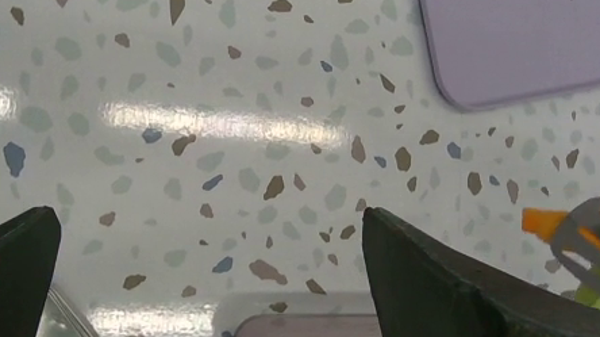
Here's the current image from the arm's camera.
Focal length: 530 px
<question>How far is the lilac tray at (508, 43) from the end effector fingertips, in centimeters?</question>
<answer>About 40.1 cm.</answer>
